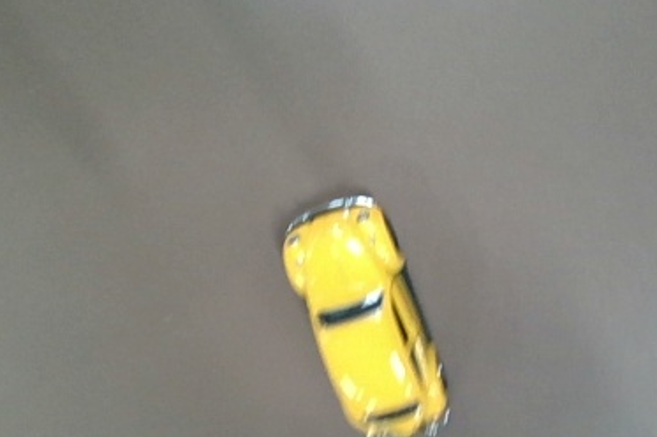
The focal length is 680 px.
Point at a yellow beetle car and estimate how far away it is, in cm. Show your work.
Location: (363, 323)
Edge pixels: (319, 203), (415, 436)
Apparent span = sqrt((415 - 319)**2 + (436 - 203)**2) = 252 px
Real span ~ 10.9 cm
Depth = focal length * real span / apparent span = 680 * 10.9 / 252 = 29.4 cm
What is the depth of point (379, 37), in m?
0.268
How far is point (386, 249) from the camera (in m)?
0.284
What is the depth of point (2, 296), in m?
0.315
